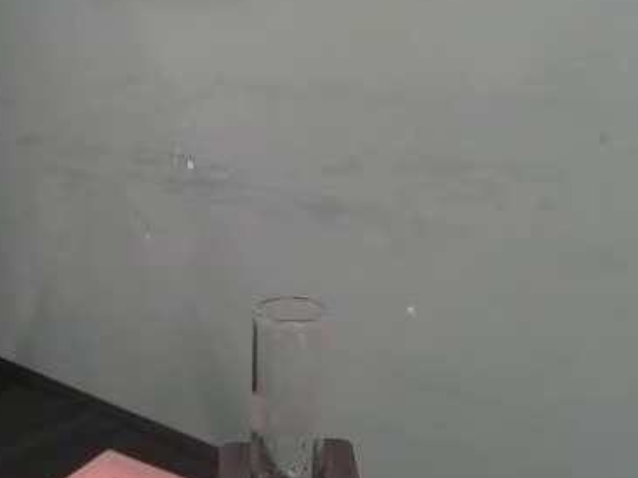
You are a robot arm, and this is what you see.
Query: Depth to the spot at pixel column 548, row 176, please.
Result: 69.3 cm
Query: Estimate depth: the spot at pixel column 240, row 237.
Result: 89.7 cm
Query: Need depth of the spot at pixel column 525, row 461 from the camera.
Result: 76.9 cm
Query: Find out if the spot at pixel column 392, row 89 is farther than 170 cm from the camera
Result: no
